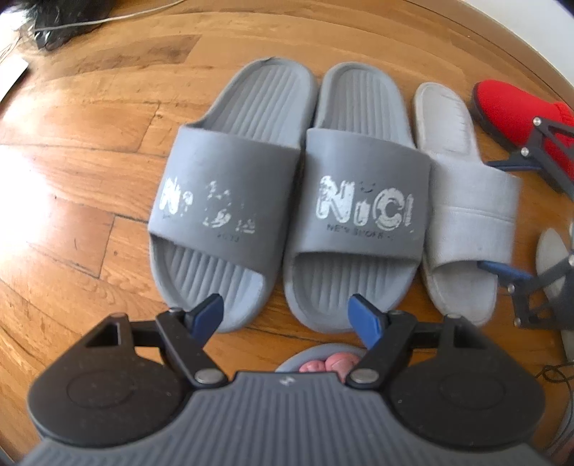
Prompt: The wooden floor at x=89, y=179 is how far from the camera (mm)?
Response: 224 mm

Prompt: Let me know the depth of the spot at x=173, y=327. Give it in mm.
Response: 82 mm

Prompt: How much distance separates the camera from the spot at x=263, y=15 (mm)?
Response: 290 mm

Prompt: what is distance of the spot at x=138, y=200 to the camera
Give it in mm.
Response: 220 mm

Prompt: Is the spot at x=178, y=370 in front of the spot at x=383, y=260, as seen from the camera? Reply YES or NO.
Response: YES

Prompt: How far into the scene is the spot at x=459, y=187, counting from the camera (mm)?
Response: 187 mm

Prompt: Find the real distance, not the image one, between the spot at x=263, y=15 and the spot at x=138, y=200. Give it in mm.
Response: 310 mm

